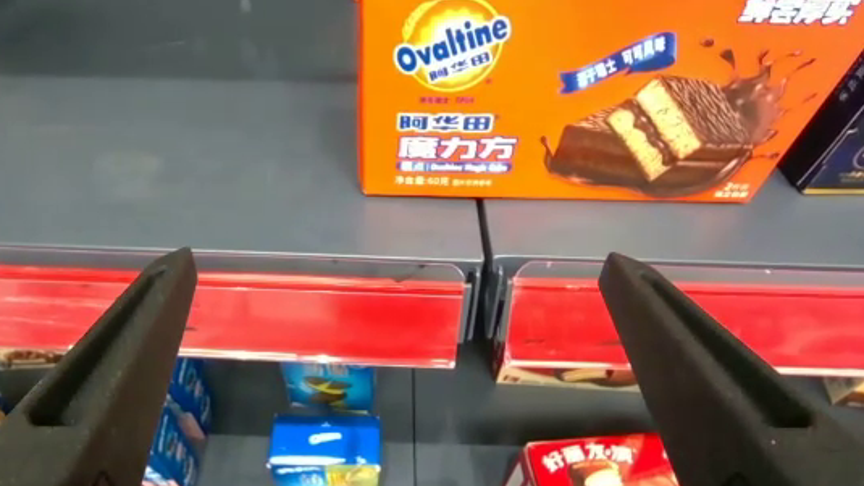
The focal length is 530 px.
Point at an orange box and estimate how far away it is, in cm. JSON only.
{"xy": [598, 96], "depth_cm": 21.0}
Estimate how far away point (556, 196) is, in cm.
24.7
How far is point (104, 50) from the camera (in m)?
0.34
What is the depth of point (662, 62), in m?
0.20
